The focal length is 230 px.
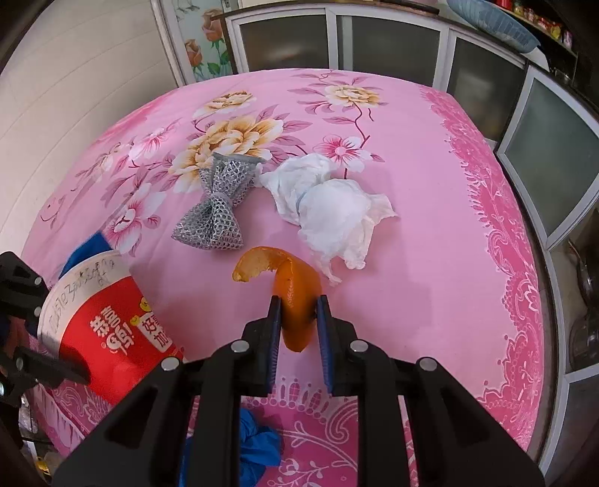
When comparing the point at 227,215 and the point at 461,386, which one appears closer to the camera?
the point at 461,386

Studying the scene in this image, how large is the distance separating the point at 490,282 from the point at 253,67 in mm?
1129

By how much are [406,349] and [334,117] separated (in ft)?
0.864

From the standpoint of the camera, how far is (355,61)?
0.719m

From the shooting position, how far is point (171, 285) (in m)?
0.157

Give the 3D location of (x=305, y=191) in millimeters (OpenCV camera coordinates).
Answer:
(4, -35, 153)

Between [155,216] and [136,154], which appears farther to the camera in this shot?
[136,154]

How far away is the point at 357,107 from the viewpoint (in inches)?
10.70

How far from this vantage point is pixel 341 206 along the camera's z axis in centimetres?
14.1

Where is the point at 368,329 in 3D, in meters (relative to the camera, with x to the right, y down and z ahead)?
(0.043, 0.054, 0.132)

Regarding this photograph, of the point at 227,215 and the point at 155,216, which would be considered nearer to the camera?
the point at 227,215

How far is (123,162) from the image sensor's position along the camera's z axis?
0.263m

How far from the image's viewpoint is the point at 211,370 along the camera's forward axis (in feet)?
0.211

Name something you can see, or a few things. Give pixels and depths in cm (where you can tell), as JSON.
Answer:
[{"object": "silver mesh bow", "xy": [217, 213]}, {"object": "crumpled white tissue", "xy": [330, 209], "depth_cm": 14.1}]

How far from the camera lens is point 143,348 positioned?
0.090 m

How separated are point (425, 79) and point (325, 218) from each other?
40.71 inches

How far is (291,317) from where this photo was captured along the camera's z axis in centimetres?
11.6

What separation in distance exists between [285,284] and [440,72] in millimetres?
1091
